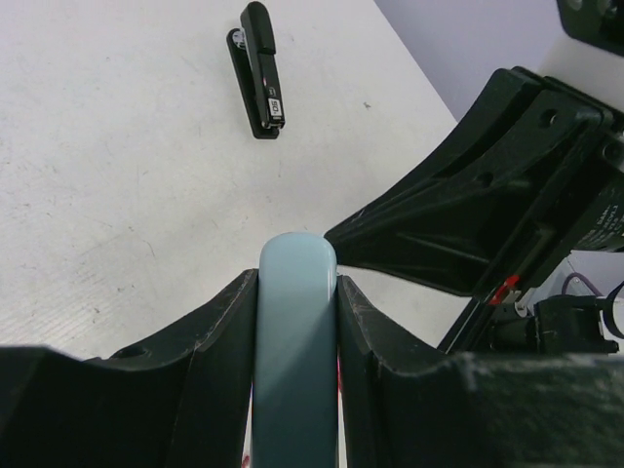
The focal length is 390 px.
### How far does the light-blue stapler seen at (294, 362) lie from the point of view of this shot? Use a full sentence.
The distance from the camera to the light-blue stapler seen at (294, 362) is 122 mm.

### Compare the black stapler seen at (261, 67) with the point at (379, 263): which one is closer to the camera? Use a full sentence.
Comparing the black stapler seen at (261, 67) with the point at (379, 263), the nearer to the camera is the point at (379, 263).

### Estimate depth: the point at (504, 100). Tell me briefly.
The point at (504, 100) sits 170 mm from the camera.

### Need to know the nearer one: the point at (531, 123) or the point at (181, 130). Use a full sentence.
Depth-wise, of the point at (531, 123) and the point at (181, 130), the nearer is the point at (531, 123).

